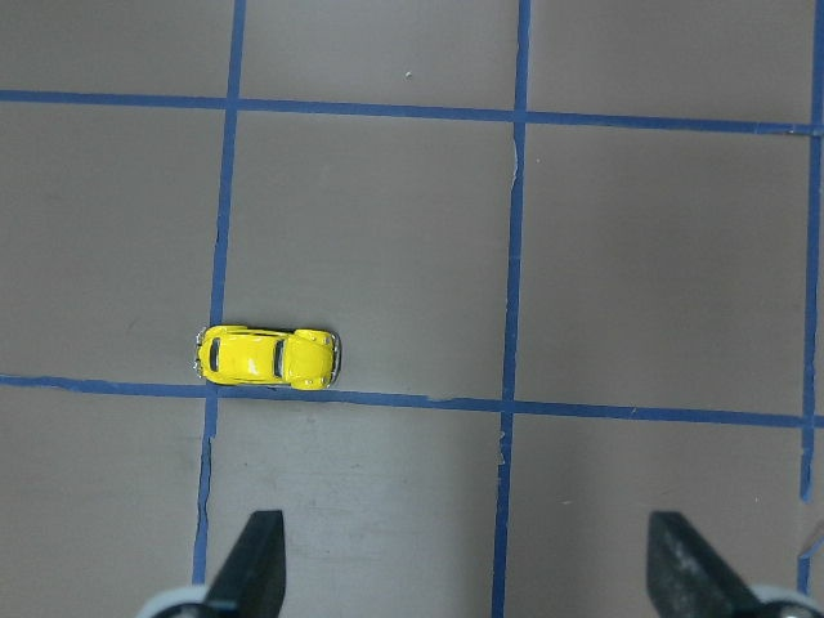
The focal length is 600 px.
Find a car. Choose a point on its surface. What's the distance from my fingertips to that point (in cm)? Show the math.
Where the fingertips would meet: pixel (461, 525), depth: about 16.0 cm
Car: pixel (268, 357), depth: about 45.3 cm
Forward = object depth - fingertip depth = 45.3 - 16.0 = 29.3 cm
Right of the fingertips: about -12.4 cm
Down from the fingertips: about -2.3 cm
Total distance = sqrt(forward^2 + right^2 + down^2) = sqrt(29.3^2 + (-12.4)^2 + (-2.3)^2) = 31.9 cm
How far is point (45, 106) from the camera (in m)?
0.502
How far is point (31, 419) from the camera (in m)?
0.489
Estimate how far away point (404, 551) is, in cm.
48.0
